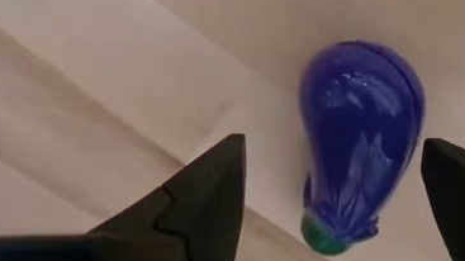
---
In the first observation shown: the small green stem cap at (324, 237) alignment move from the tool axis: 0.0 in to the left and 1.4 in down
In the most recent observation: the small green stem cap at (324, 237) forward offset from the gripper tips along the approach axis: 0.4 in
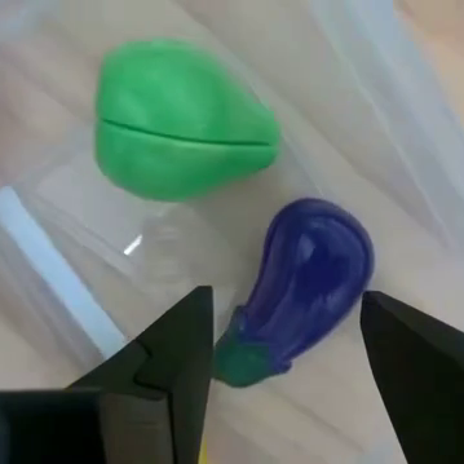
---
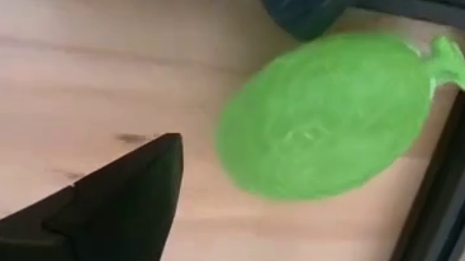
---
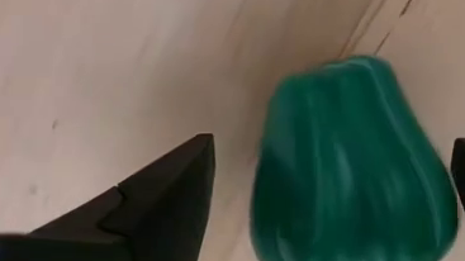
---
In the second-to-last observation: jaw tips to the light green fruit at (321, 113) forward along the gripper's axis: 0.5 in
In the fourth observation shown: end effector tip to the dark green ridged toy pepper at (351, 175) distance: 0.6 in
